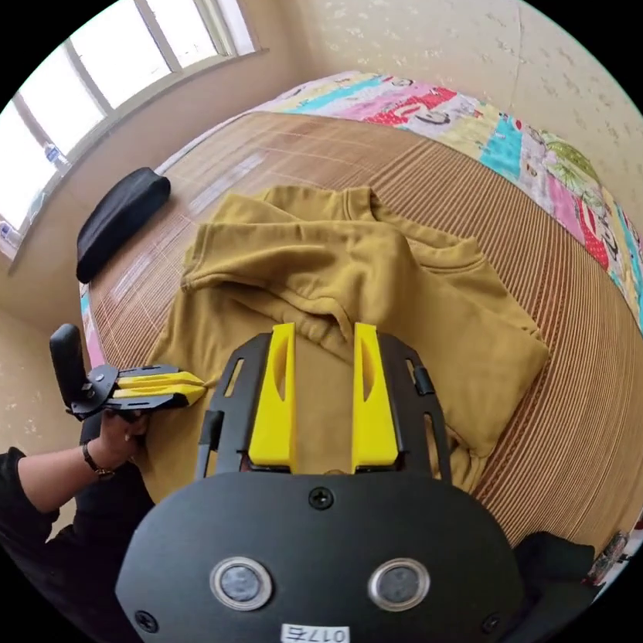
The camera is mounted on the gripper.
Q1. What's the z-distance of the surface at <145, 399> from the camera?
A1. 207 mm.

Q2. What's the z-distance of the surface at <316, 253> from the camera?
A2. 270 mm.

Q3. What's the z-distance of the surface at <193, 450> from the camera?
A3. 226 mm.

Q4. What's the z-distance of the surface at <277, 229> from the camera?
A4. 292 mm.

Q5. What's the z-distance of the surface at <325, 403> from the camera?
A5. 222 mm.

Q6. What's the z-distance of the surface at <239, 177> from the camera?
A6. 421 mm.

